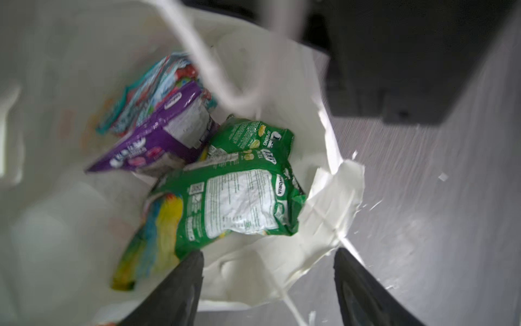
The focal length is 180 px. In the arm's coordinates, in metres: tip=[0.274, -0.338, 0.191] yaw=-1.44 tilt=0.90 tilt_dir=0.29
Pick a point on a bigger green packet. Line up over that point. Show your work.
Bigger green packet: at (239, 203)
Where the gripper would land: (290, 249)
Offset right in the picture ≈ -0.029 m
Offset up in the picture ≈ 0.035 m
Picture right, in the arm's axes = (cos(yaw), sin(yaw)) = (cos(-1.44), sin(-1.44)) = (0.130, -0.991)
Picture up, in the arm's axes = (-sin(yaw), cos(yaw)) = (0.991, 0.130)
Move = offset right × picture right + offset up × picture up = -0.029 × (0.130, -0.991) + 0.035 × (0.991, 0.130) = (0.031, 0.033) m
New position = tip + move = (0.274, -0.338) + (0.031, 0.033) = (0.305, -0.305) m
Distance to move = √(0.031² + 0.033²) = 0.045 m
Lined up before moving (within 0.02 m)? 0.045 ≥ 0.02, so no
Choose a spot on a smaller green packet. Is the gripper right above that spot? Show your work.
Smaller green packet: at (250, 135)
Where the gripper would land: (290, 249)
Offset right in the picture ≈ -0.031 m
Offset up in the picture ≈ 0.114 m
Picture right, in the arm's axes = (cos(yaw), sin(yaw)) = (cos(-1.44), sin(-1.44)) = (0.130, -0.991)
Picture up, in the arm's axes = (-sin(yaw), cos(yaw)) = (0.991, 0.130)
Move = offset right × picture right + offset up × picture up = -0.031 × (0.130, -0.991) + 0.114 × (0.991, 0.130) = (0.109, 0.046) m
New position = tip + move = (0.274, -0.338) + (0.109, 0.046) = (0.383, -0.292) m
Distance to move = √(0.109² + 0.046²) = 0.118 m
Lined up (within 0.02 m)? 0.118 ≥ 0.02, so no
